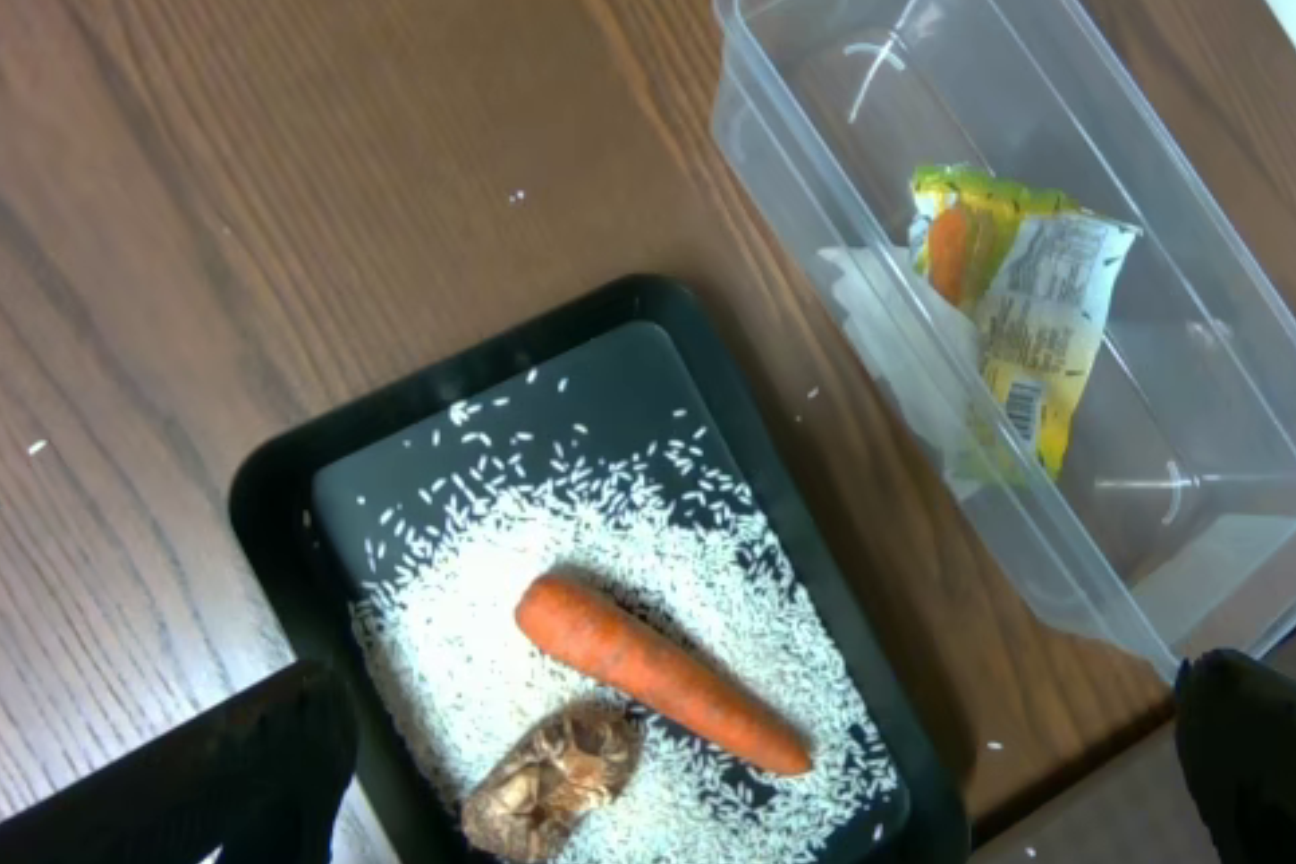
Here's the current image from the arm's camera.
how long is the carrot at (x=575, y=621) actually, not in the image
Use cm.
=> close to 13.2 centimetres
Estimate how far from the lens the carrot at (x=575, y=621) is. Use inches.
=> Depth: 13.1 inches.
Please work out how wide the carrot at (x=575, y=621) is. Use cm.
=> I'd estimate 2.4 centimetres.
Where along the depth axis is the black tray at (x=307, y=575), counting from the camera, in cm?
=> Its depth is about 33.5 centimetres.
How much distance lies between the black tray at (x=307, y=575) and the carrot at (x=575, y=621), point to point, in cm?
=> Around 10.6 centimetres.
